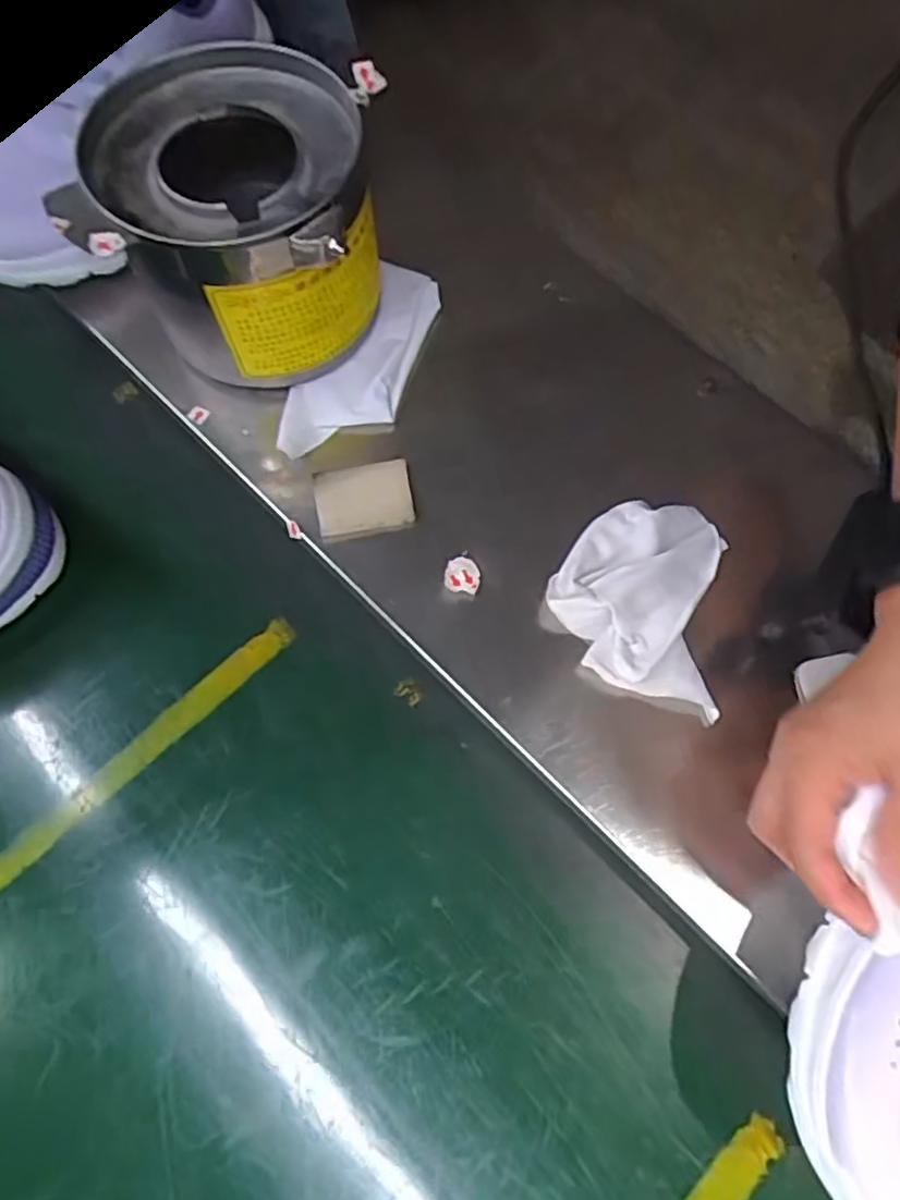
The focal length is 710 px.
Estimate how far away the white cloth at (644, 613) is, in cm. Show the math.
Endpoints: (634, 500), (634, 699)
Actual span ≈ 10.9 cm
Span in pixels = 699 - 500 = 199 px
Distance from the camera = focal length · actual span / span in pixels = 710 · 10.9 / 199 = 38.9 cm
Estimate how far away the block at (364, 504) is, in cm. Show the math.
Endpoints: (315, 510), (411, 492)
Actual span ≈ 5.7 cm
Span in pixels = √((411 - 315)² + (510 - 492)²) = 98 px
Distance from the camera = focal length · actual span / span in pixels = 710 · 5.7 / 98 = 41.3 cm
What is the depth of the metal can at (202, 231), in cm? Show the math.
Endpoints: (226, 41), (224, 384)
Actual span ≈ 19.8 cm
Span in pixels = √((226 - 224)² + (384 - 41)²) = 343 px
Distance from the camera = focal length · actual span / span in pixels = 710 · 19.8 / 343 = 41.0 cm
